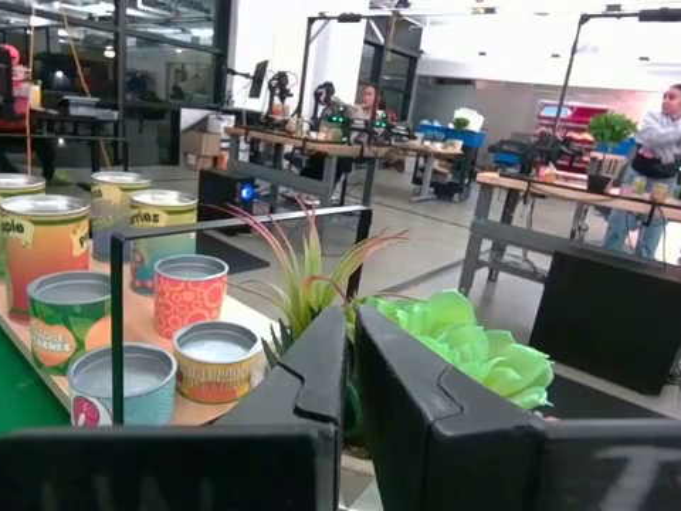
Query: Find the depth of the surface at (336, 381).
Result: About 2.8 inches.
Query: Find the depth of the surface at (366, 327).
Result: About 3.7 inches.
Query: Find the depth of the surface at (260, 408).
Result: About 2.4 inches.
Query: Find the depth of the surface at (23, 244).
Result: About 13.7 inches.
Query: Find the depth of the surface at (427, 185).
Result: About 208.3 inches.
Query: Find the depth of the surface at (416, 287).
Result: About 123.7 inches.
